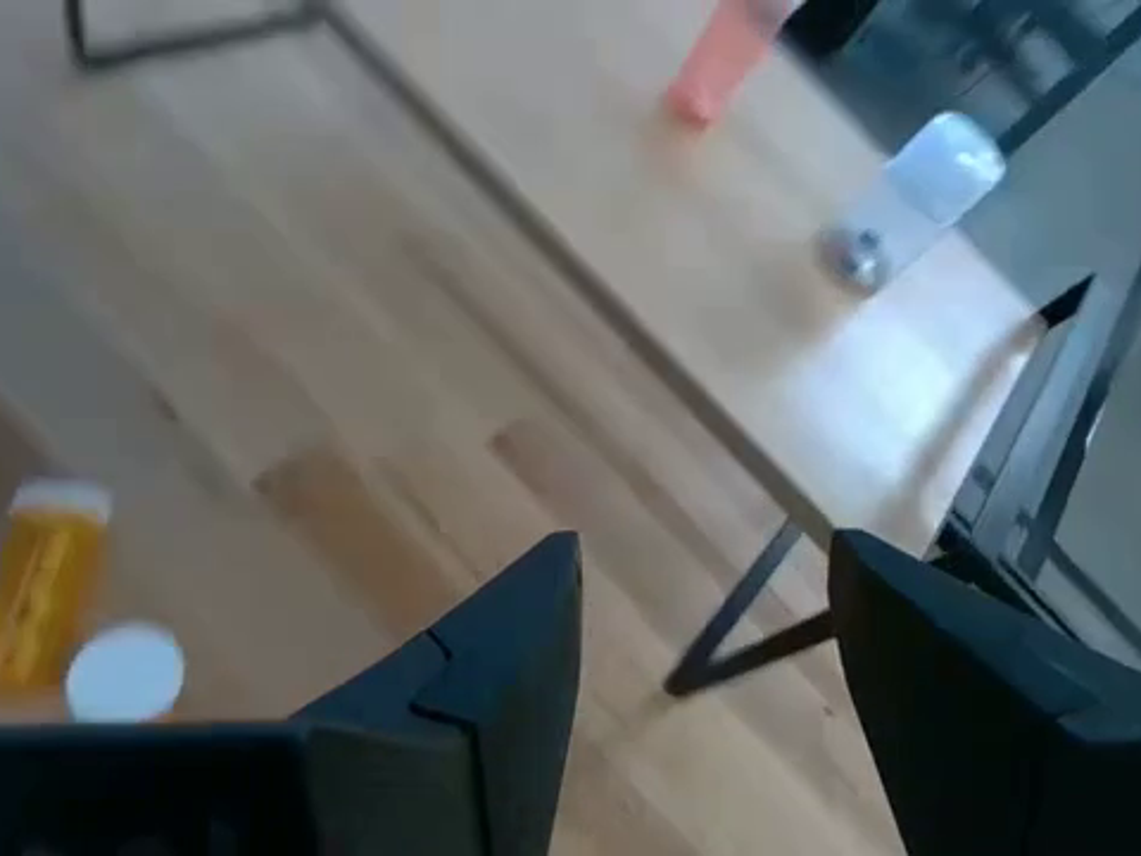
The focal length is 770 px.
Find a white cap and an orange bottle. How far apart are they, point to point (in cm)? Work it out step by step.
White cap: pixel (124, 678), depth ≈ 20.6 cm
Orange bottle: pixel (24, 633), depth ≈ 24.4 cm
Gap in the image plane ≈ 5.8 cm
Depth gap = 24.4 - 20.6 = 3.8 cm
Total distance = √(gap in the image plane² + depth gap²) = √(5.8² + 3.8²) = 6.9 cm
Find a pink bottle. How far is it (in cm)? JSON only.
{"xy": [721, 70], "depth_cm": 28.7}
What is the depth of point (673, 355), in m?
0.238
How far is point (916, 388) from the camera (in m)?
0.290
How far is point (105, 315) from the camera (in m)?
0.309
